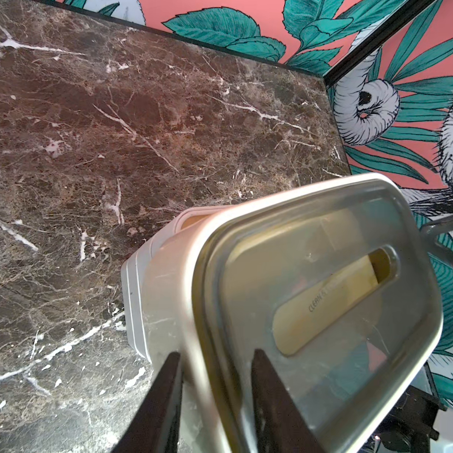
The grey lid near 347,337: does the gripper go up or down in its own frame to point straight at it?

down

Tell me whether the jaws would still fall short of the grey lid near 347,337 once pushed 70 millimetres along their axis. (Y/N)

N

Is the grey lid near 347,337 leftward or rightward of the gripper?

right

